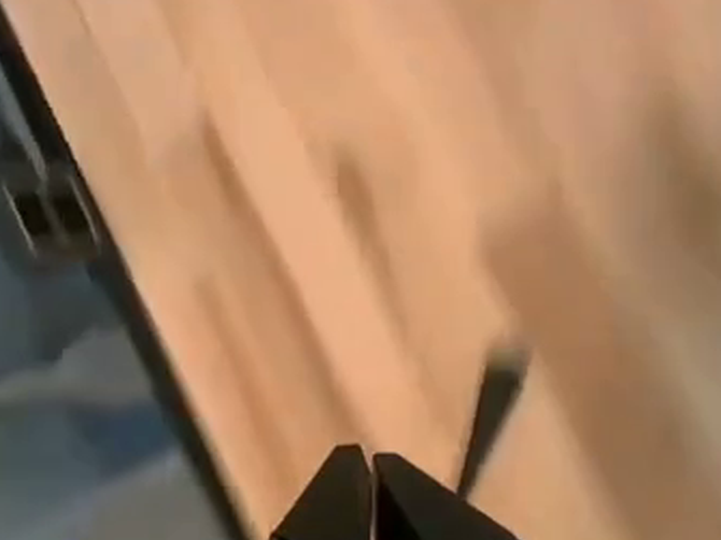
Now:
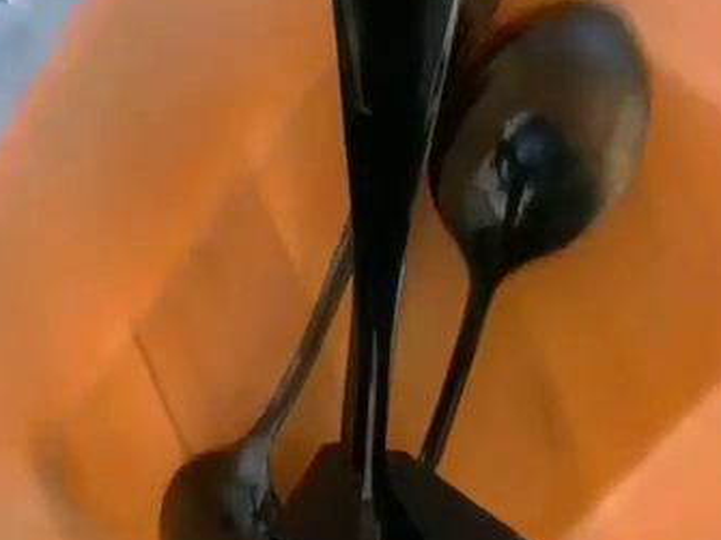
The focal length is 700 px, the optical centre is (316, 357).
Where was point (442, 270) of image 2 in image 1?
out of view
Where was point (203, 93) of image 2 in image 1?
out of view
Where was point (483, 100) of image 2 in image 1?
out of view
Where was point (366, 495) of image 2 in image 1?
on the gripper
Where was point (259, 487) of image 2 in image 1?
out of view
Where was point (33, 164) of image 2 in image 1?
out of view
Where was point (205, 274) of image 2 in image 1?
out of view
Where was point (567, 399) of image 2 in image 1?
out of view
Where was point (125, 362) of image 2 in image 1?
out of view
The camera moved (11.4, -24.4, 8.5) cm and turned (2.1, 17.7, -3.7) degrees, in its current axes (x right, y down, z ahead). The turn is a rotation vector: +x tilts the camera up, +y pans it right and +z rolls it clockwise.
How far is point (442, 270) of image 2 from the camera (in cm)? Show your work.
In image 1: out of view, so can't triangulate
Depth by eye ≈ 14.9 cm
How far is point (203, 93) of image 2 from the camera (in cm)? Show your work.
In image 1: out of view, so can't triangulate
Depth by eye ≈ 15.8 cm
